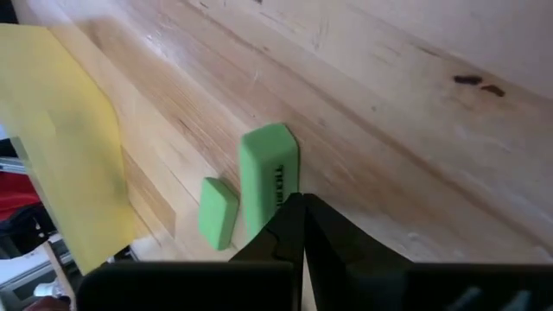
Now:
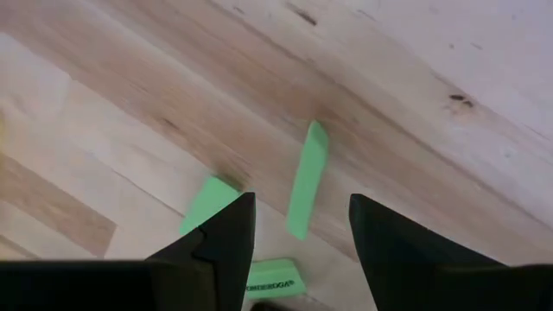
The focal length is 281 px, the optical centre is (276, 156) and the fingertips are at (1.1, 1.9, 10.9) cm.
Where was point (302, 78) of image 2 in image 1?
[263, 71]
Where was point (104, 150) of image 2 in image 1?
[158, 147]
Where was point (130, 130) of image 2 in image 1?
[166, 130]
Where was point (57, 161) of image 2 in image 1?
[141, 154]
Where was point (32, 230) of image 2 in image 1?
[143, 207]
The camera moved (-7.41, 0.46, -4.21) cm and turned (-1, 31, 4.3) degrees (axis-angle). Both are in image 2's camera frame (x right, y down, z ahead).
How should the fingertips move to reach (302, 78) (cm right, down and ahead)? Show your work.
In image 1: (263, 71)
Lens distortion: small
Without the rotation = (263, 71) rotated by (1, -31, -4.3) degrees = (80, 55)
Shift in x = 80 - 302 = -222 px
Pixels from centre = 80 - 276 = -196 px
Depth = (focal length * move right - pixels from centre * move ahead) / shift = (281 * (-7.41) - (-196) * (-4.21)) / (-222) = (-2082.21 - 825.16) / (-222) = -2907.37 / (-222) = 13.1 cm
Right of the camera = (x - centre x) * depth / focal length = (302 - 276) * 13.1 / 281 = 1.2 cm
Down from the camera = (y - centre y) * depth / focal length = (78 - 156) * 13.1 / 281 = -3.6 cm
Offset = (right, down, depth) - fingertips = (1.2, -3.6, 13.1) - (1.1, 1.9, 10.9) = (0.1, -5.5, 2.2) cm
Between the fingers? no
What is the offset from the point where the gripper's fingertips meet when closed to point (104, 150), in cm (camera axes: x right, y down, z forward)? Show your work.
In image 1: (158, 147)
Lens distortion: small
Without the rotation = (158, 147) rotated by (1, -31, -4.3) degrees = (-109, 157)
Shift in x = -109 - 104 = -213 px
Pixels from centre = -109 - 276 = -385 px
Depth = (focal length * move right - pixels from centre * move ahead) / shift = (281 * (-7.41) - (-385) * (-4.21)) / (-213) = (-2082.21 - 1620.85) / (-213) = -3703.06 / (-213) = 17.4 cm
Right of the camera: about -10.8 cm
Down from the camera: about -0.4 cm
Offset = (right, down, depth) - fingertips = (-10.8, -0.4, 17.4) - (1.1, 1.9, 10.9) = (-11.9, -2.3, 6.5) cm
Between the fingers? no
